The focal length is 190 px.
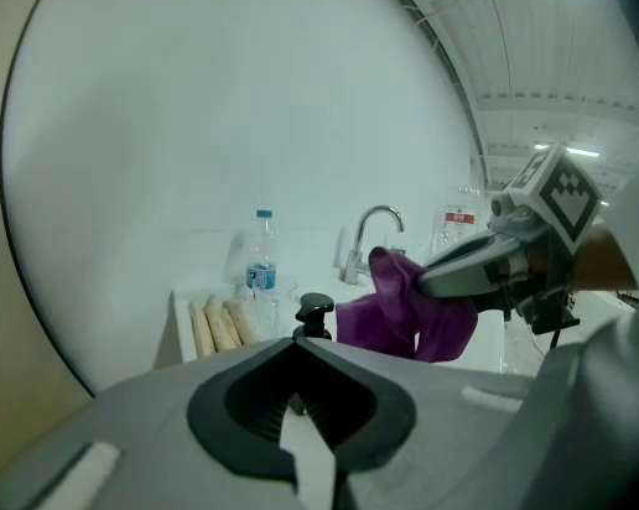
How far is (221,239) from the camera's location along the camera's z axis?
14.65 inches

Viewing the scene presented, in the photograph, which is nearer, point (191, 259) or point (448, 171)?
point (191, 259)

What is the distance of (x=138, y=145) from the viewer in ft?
0.701

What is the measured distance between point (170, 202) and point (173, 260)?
12.0 centimetres

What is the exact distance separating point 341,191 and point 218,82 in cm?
45.2

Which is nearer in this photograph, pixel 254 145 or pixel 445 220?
pixel 254 145

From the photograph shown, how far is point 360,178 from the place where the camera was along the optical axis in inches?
25.10

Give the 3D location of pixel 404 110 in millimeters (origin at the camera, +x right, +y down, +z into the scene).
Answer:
(454, -718, 774)

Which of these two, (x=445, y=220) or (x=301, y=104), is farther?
(x=445, y=220)

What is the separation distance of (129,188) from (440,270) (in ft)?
1.577

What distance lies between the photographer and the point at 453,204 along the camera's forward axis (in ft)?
4.026

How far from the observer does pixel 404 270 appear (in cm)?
18.7

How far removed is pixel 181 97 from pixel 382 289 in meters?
0.483

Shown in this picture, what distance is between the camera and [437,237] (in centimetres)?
141.9

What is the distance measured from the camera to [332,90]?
1.548ft

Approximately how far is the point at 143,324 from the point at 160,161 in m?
0.348

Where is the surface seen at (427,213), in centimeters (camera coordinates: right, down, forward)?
(73.9, -27.0, 118.6)

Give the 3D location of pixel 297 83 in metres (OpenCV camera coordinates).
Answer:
(-0.044, -0.467, 0.393)

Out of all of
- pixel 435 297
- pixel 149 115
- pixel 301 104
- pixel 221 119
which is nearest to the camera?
pixel 435 297

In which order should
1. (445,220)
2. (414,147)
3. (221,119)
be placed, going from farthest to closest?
(445,220) > (414,147) > (221,119)

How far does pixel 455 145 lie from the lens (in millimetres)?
1535

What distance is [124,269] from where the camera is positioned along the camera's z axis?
0.247 metres

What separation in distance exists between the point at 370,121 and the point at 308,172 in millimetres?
385
